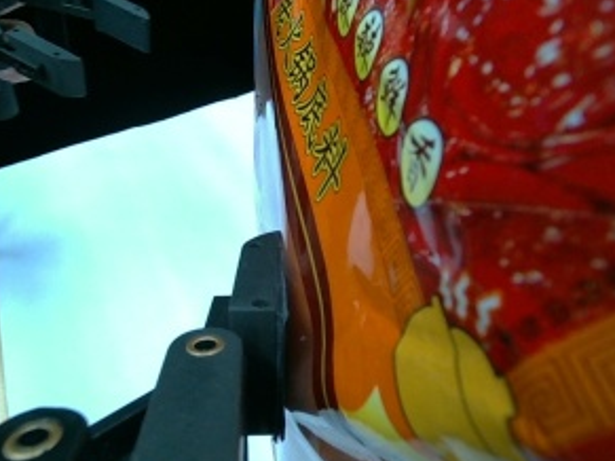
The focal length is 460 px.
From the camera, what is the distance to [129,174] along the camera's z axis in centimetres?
51.1

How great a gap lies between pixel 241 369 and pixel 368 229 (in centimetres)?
3.0

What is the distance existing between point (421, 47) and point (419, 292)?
0.03 meters

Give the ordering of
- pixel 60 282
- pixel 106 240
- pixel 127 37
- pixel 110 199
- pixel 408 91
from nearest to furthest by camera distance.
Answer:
pixel 408 91 < pixel 127 37 < pixel 60 282 < pixel 106 240 < pixel 110 199

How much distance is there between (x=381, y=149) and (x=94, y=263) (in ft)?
1.37

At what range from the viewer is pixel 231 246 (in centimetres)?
44.0

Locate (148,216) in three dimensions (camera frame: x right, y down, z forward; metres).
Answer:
(-0.163, -0.014, 0.466)

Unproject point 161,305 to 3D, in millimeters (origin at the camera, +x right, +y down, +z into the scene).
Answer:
(-127, 65, 394)

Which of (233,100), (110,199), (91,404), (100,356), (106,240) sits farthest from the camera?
(233,100)

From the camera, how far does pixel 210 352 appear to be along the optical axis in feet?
0.26

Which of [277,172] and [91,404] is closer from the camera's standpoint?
[277,172]

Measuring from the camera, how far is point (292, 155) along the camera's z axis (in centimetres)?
9.8

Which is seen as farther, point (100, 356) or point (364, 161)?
point (100, 356)

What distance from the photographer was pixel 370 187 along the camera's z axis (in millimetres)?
72

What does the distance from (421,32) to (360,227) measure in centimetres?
2.9

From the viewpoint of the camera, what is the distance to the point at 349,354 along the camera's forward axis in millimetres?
74

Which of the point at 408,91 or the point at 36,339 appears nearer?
the point at 408,91

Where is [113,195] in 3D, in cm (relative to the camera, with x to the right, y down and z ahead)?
(-21.0, -3.8, 48.8)

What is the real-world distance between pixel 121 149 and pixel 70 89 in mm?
315

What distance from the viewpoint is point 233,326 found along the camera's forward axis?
89 millimetres

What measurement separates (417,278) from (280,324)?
3.6cm

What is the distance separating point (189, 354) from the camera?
0.08m

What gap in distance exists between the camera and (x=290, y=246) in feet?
0.33
